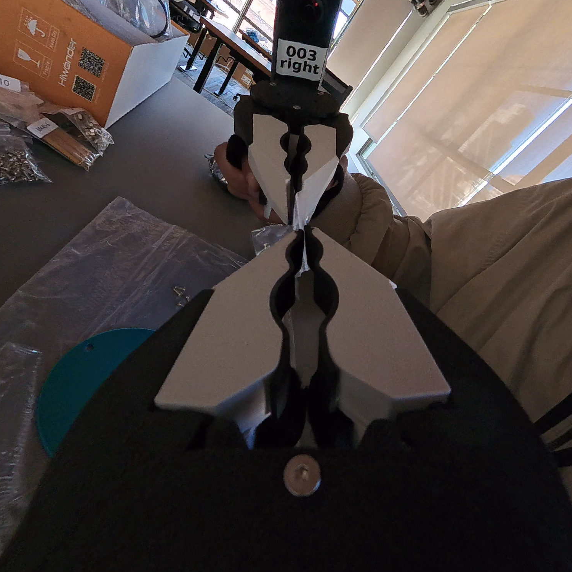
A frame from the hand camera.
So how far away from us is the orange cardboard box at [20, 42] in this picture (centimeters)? about 25.8 cm
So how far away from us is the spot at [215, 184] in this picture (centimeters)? about 38.6 cm
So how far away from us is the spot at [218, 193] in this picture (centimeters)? about 37.4 cm
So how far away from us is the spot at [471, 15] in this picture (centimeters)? about 342.6 cm
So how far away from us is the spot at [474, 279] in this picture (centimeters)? about 34.8 cm
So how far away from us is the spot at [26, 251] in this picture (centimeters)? about 19.0 cm
